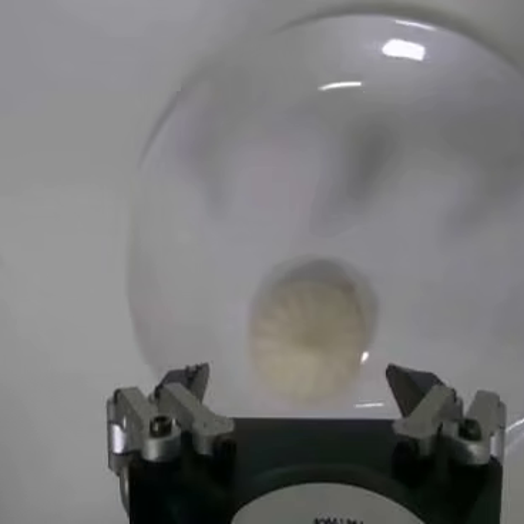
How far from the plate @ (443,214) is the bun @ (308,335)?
about 12.5 cm

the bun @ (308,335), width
about 8.3 cm

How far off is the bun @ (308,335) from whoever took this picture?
about 32.2 cm

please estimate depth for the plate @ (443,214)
about 32.1 cm

